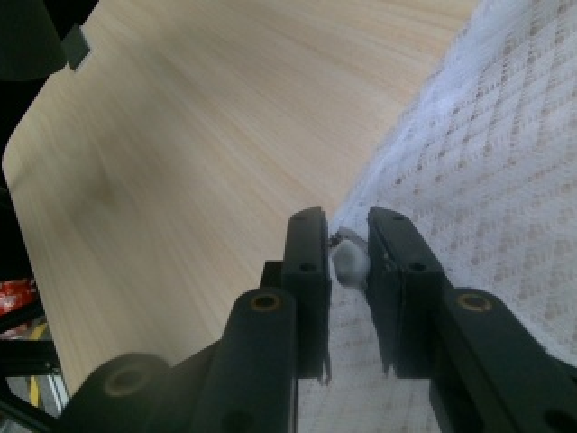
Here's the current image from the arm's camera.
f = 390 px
More than 10 inches between the camera and the surface at (177, 53)?

No.

I need the actual distance from the surface at (226, 141) to the surface at (177, 53), not the on-screen one. I need it in inches.

3.1 inches.

In terms of depth, which comes first from the camera: the surface at (291, 20) or the surface at (538, 130)?

The surface at (538, 130).

